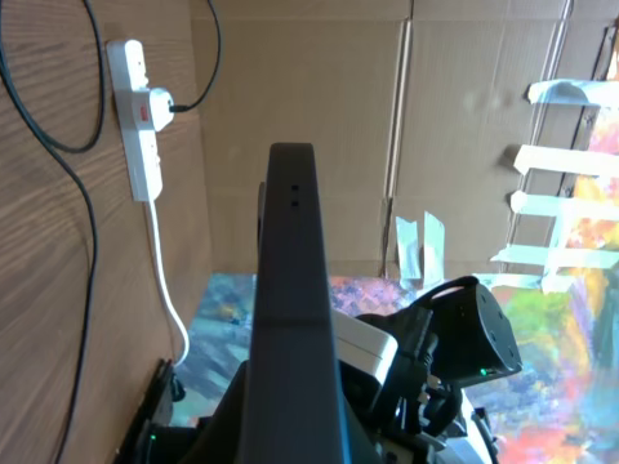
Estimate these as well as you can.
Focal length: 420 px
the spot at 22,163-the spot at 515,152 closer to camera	The spot at 22,163.
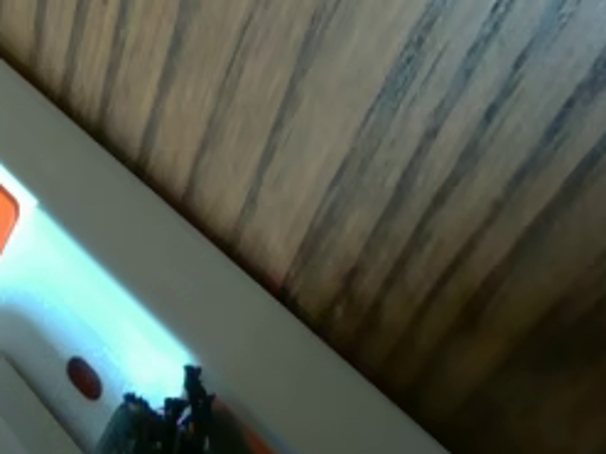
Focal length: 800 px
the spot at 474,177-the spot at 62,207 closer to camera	The spot at 474,177.
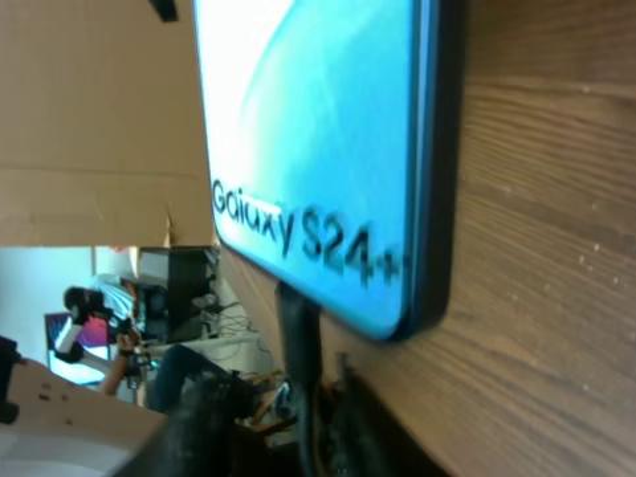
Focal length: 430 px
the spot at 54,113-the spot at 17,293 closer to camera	The spot at 54,113.
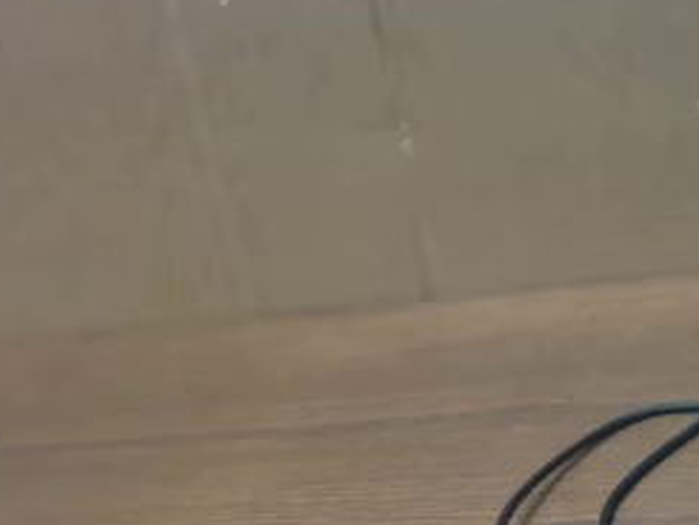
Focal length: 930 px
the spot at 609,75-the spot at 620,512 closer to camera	The spot at 620,512.
